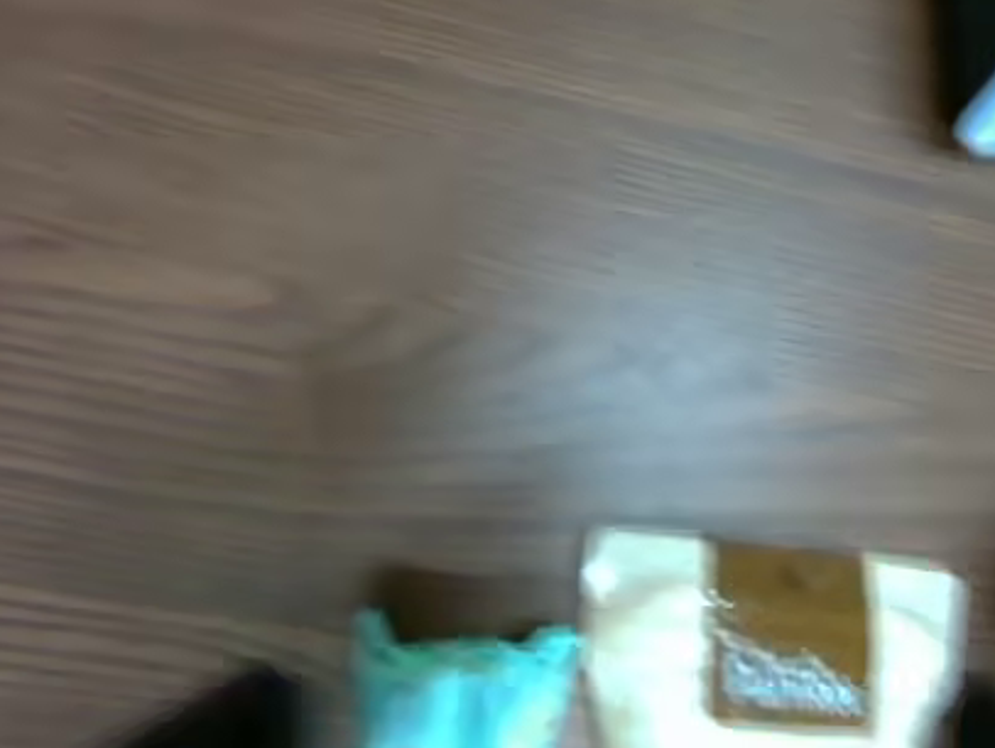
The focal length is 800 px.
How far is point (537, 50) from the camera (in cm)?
30.0
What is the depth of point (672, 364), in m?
0.31
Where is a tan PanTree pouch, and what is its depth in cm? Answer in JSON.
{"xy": [775, 653], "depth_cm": 28.9}
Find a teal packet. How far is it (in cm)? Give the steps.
Position in the image: (464, 700)
Opposite edges: (361, 736), (557, 736)
Size in pixels = 557 − 361 = 196 px
Physical size ≈ 6.6 cm
Distance = focal length × physical size ÷ size in pixels = 800 × 6.6 ÷ 196 = 26.9 cm
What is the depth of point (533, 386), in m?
0.30
